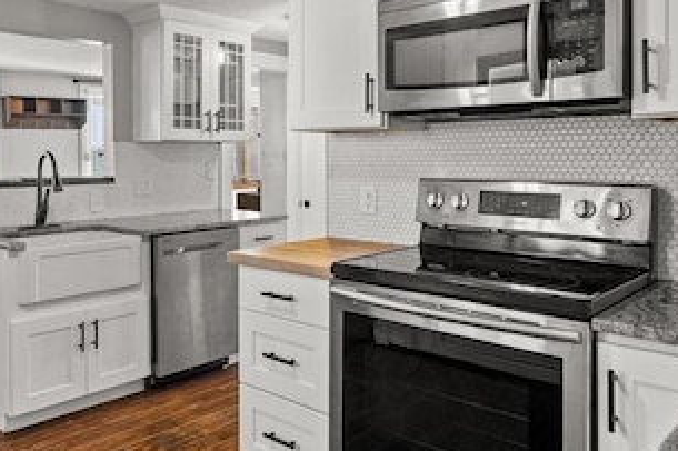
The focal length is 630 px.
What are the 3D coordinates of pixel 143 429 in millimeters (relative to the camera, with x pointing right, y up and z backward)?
(-939, -955, -2975)

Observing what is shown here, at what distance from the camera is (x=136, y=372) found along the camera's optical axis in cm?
334

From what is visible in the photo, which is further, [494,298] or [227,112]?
[227,112]

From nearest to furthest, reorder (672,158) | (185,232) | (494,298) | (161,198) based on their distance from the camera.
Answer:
(494,298) → (672,158) → (185,232) → (161,198)

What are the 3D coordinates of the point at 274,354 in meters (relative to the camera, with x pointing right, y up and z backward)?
(-0.26, -0.47, -2.42)

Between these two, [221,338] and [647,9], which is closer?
[647,9]

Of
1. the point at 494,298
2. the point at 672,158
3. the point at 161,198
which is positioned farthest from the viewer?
the point at 161,198

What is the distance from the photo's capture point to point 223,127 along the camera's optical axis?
4.24 m

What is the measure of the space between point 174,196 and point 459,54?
270 cm

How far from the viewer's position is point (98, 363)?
3145 mm

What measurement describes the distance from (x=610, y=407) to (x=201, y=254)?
2376 mm

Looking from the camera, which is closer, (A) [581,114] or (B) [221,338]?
(A) [581,114]

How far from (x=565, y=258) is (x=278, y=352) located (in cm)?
103

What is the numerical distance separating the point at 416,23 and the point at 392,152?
0.65 m

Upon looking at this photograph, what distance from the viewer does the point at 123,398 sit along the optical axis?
3.32m

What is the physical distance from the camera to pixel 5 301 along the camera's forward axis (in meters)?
2.78

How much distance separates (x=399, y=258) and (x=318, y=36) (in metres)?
0.94

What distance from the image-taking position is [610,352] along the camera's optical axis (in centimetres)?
168

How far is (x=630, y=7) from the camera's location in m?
1.85

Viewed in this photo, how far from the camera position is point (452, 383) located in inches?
75.4

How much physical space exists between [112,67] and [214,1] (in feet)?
2.69

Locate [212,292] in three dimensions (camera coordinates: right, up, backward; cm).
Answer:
(-76, -38, -367)

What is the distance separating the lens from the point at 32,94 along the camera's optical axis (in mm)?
7050
